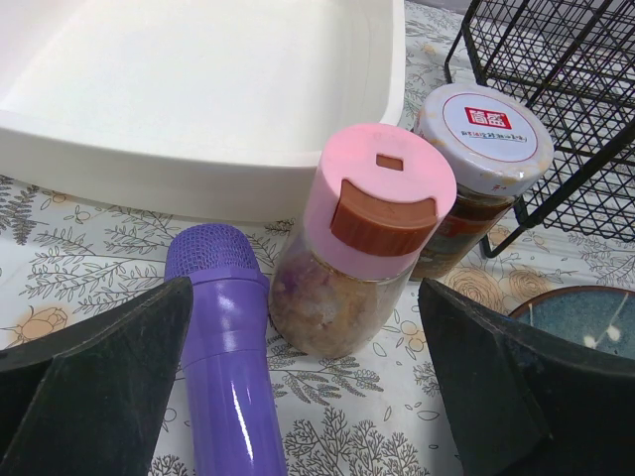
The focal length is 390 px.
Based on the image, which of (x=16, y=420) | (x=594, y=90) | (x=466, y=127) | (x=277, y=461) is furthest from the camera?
(x=594, y=90)

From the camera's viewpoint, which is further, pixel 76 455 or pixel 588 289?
pixel 588 289

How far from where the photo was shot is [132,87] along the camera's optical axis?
0.919 feet

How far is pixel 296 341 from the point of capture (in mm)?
188

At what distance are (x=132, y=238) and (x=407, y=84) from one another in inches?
10.43

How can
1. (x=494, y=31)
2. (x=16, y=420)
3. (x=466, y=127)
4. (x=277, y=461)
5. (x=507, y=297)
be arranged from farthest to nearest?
1. (x=494, y=31)
2. (x=507, y=297)
3. (x=466, y=127)
4. (x=277, y=461)
5. (x=16, y=420)

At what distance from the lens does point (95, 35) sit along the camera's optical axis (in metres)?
0.30

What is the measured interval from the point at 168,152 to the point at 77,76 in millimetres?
187

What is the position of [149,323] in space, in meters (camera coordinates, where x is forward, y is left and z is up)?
(0.110, 0.046, -0.023)

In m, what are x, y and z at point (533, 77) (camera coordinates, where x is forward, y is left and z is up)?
(0.376, -0.218, 0.160)

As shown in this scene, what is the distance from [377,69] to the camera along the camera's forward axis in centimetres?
23.9

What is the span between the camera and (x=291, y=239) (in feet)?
0.55

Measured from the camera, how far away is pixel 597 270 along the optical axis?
10.36 inches

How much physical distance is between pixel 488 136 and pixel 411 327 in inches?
4.22

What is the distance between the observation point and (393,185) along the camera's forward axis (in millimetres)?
123

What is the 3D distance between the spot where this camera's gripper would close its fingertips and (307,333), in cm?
3.8

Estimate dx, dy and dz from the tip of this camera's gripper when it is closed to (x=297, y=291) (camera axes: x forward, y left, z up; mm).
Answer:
(15, 4, -3)

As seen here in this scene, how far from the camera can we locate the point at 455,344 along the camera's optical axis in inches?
4.52

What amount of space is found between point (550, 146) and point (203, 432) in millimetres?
186

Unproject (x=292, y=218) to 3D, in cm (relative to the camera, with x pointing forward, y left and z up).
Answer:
(24.2, 1.1, 1.4)

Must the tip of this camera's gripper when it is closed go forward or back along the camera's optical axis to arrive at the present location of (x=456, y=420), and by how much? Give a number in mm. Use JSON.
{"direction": "back", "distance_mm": 36}

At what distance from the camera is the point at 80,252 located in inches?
8.16

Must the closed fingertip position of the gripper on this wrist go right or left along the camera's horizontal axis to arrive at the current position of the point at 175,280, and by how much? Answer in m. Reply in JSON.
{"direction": "left", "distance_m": 0.047}

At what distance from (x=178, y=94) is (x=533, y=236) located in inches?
10.77

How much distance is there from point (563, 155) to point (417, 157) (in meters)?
0.27

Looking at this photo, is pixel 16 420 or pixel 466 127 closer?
pixel 16 420

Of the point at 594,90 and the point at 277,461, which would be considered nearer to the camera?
the point at 277,461
